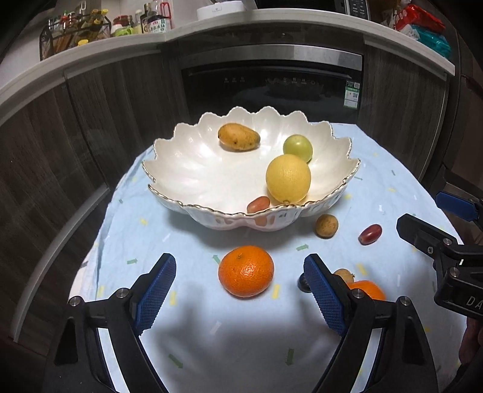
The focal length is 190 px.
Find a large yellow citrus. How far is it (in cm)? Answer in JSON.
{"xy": [287, 176], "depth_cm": 19.2}
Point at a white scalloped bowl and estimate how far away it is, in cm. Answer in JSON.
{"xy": [207, 182], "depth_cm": 26.8}
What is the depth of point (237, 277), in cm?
13.5
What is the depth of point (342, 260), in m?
0.17
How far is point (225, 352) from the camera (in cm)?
11.4
